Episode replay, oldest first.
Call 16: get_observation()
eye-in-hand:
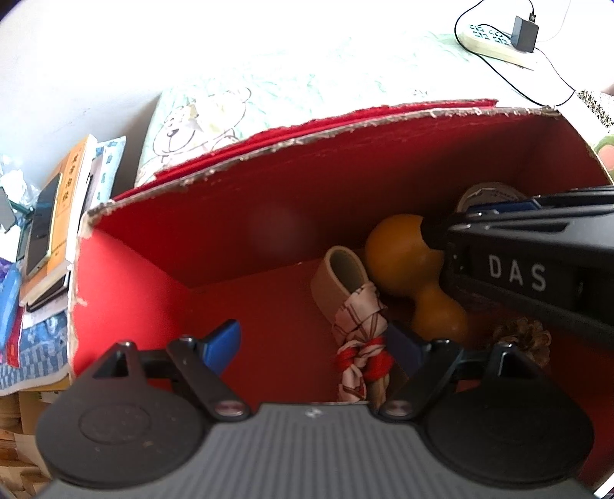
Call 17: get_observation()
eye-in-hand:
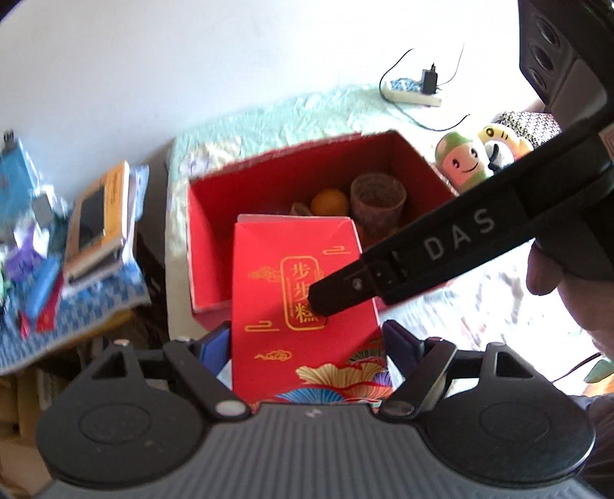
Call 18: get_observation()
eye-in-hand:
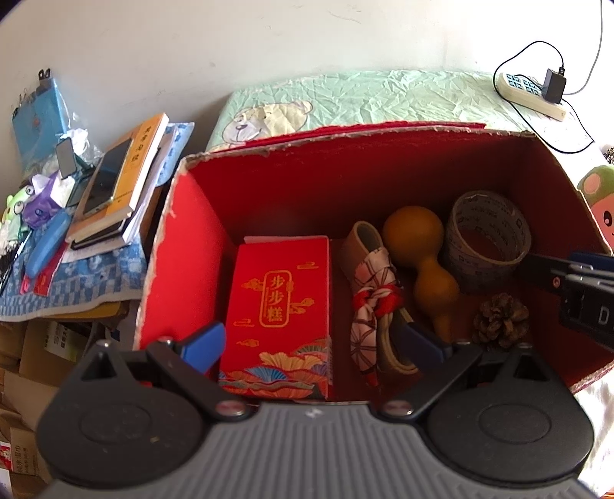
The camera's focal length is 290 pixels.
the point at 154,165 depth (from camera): 42.1 cm.
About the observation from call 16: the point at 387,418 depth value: 5.7 cm.
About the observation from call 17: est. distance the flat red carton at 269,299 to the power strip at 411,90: 72.0 cm.
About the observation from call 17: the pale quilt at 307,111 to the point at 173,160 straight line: 33.9 cm.
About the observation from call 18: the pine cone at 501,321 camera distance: 18.4 cm.
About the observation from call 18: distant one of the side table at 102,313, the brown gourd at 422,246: The side table.
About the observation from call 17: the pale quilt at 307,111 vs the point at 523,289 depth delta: 30.0 cm.
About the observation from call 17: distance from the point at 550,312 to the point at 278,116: 68.7 cm.
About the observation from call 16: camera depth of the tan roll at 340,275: 18.1 cm.
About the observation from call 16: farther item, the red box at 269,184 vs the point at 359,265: The point at 359,265.
